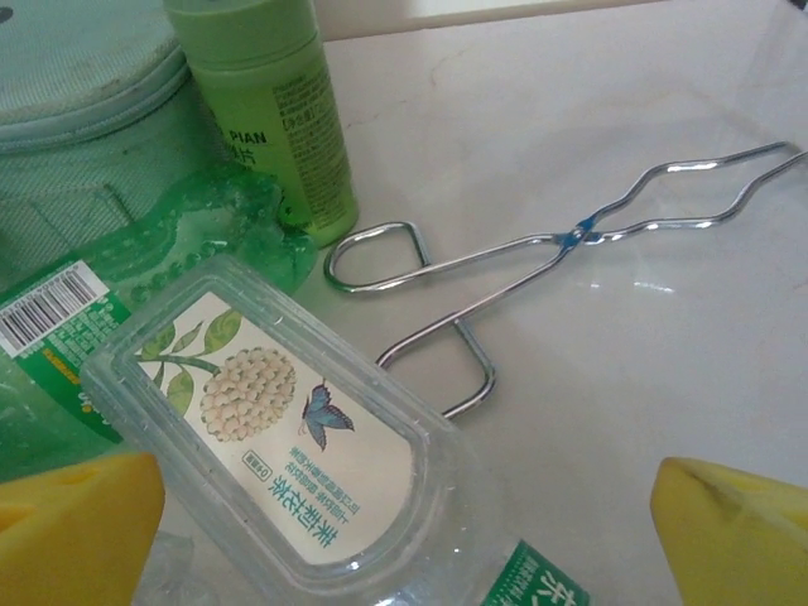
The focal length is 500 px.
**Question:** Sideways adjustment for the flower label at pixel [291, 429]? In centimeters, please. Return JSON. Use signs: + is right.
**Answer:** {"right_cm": -2.7}

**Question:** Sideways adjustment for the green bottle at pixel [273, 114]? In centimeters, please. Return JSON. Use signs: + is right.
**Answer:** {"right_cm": -4.9}

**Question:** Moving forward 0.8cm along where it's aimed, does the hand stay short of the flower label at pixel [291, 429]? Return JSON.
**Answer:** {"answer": true}

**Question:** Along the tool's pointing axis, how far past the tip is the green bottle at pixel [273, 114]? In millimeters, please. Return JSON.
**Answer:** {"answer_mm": 122}

